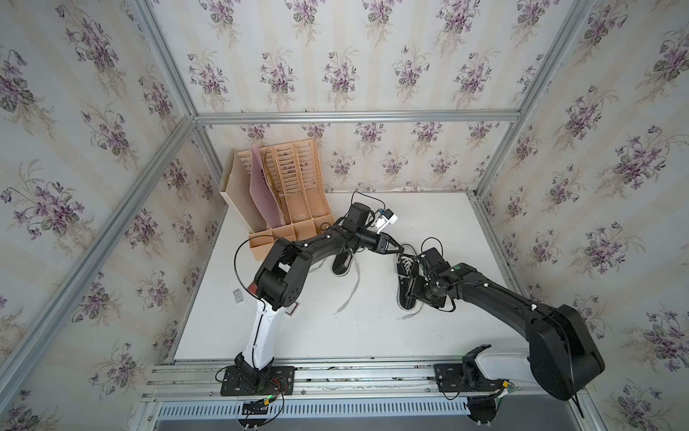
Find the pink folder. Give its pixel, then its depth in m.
(265, 198), 0.962 m
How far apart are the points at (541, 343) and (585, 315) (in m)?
0.495
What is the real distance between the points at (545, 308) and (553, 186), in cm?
57.7
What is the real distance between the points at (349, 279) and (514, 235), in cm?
69.0
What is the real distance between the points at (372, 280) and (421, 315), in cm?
19.7
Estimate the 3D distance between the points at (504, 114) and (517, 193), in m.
0.304
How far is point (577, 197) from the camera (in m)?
0.777
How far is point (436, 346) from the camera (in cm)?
82.8
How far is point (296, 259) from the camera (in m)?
0.558
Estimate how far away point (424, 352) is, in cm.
80.4
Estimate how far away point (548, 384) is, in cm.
44.2
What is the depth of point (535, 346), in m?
0.438
